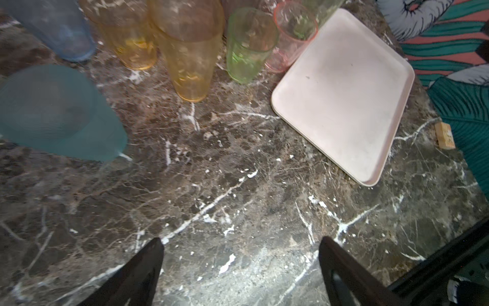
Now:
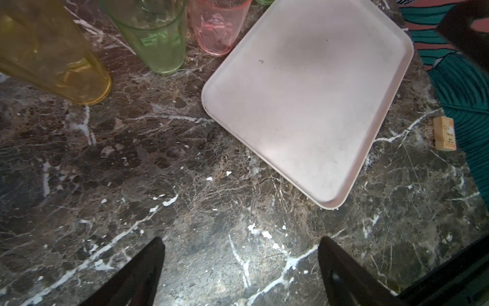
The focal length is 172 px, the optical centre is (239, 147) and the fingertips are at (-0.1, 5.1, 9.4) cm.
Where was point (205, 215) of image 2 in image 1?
[278, 186]
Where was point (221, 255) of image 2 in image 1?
[291, 217]
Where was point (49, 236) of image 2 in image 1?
[172, 194]
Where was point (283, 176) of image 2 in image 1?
[331, 160]
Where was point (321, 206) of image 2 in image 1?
[361, 184]
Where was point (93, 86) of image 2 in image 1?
[200, 89]
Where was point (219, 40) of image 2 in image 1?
[279, 62]
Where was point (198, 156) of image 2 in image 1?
[269, 142]
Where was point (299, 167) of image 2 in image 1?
[342, 154]
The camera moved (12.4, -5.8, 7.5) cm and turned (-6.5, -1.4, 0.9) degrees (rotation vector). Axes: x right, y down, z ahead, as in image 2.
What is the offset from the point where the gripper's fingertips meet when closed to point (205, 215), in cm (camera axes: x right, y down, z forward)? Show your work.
In image 1: (278, 186)
Lens distortion: small
Without the rotation = (278, 186) rotated by (6.5, 1.4, -0.9) degrees = (282, 165)
Disparity in x = 282 - 205 = 77 px
Pixels from centre = 282 - 239 = 43 px
Depth = (focal length * move right - pixels from centre * move ahead) / disparity = (172 * 12.4 - 43 * 7.5) / 77 = (2132.8 - 322.5) / 77 = 1810.3 / 77 = 23.5 cm
Right of the camera ≈ -4.6 cm
Down from the camera ≈ 8.7 cm
Offset = (right, down, depth) - fingertips = (-4.6, 8.7, 23.5) - (-0.1, 5.1, 9.4) = (-4.5, 3.6, 14.1) cm
Would the fingertips close on that exact spot? no
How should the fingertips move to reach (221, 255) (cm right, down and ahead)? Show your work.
In image 1: (291, 217)
Lens distortion: small
Without the rotation = (291, 217) rotated by (6.5, 1.4, -0.9) degrees = (294, 195)
Disparity in x = 294 - 221 = 73 px
Pixels from centre = 294 - 239 = 55 px
Depth = (focal length * move right - pixels from centre * move ahead) / disparity = (172 * 12.4 - 55 * 7.5) / 73 = (2132.8 - 412.5) / 73 = 1720.3 / 73 = 23.6 cm
Right of the camera ≈ -2.4 cm
Down from the camera ≈ 13.8 cm
Offset = (right, down, depth) - fingertips = (-2.4, 13.8, 23.6) - (-0.1, 5.1, 9.4) = (-2.3, 8.7, 14.2) cm
Would the fingertips close on that exact spot? no
